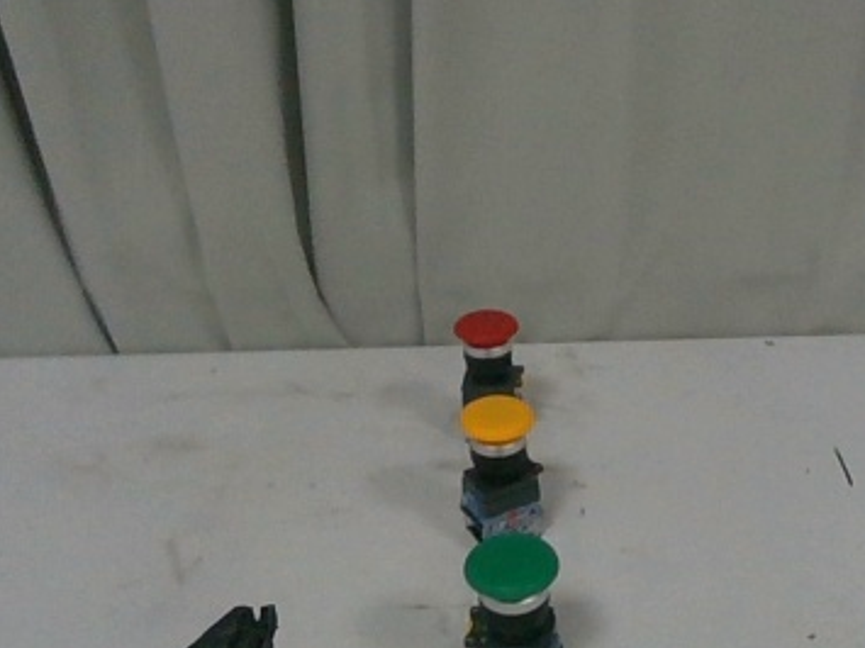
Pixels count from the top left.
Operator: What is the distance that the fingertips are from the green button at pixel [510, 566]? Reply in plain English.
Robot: Estimated at 29 cm.
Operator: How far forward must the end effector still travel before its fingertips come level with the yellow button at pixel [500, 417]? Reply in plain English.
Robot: It's 34 cm.
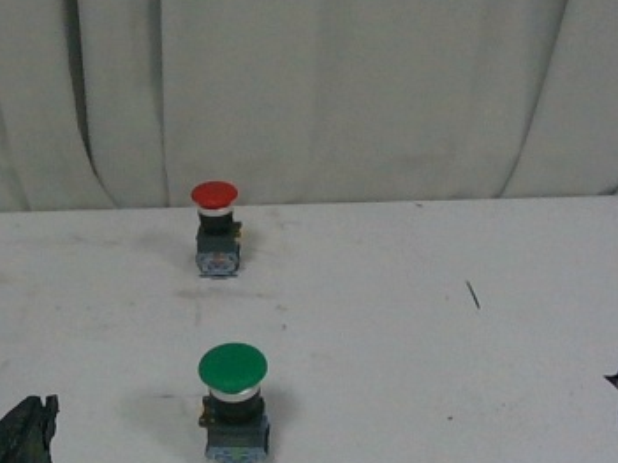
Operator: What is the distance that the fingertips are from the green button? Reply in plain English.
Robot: Estimated at 29 cm.
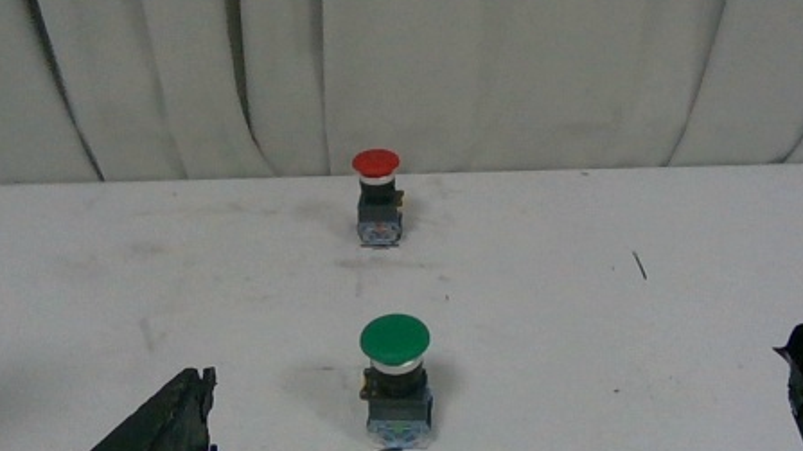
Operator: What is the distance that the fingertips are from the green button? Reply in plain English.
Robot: Estimated at 29 cm.
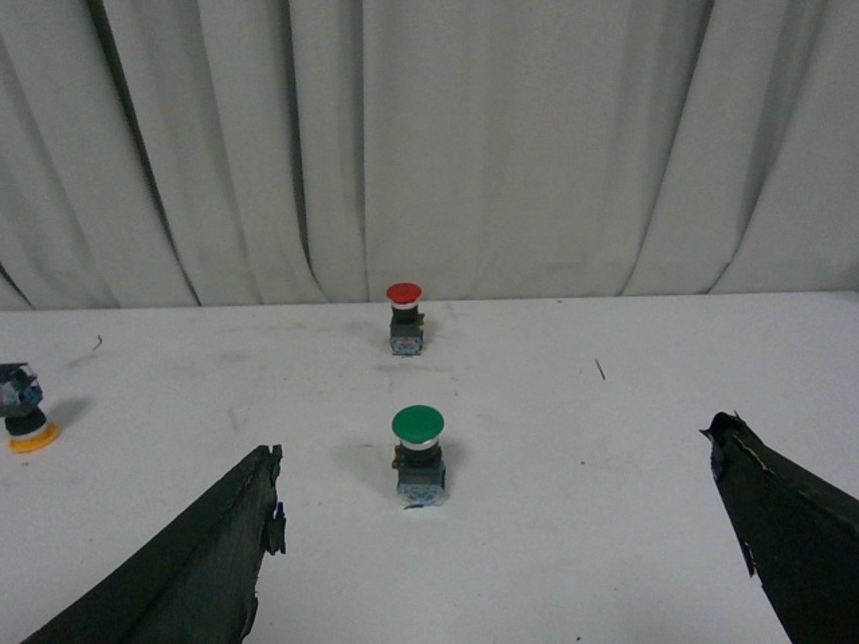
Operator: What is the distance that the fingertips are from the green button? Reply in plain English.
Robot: Estimated at 29 cm.
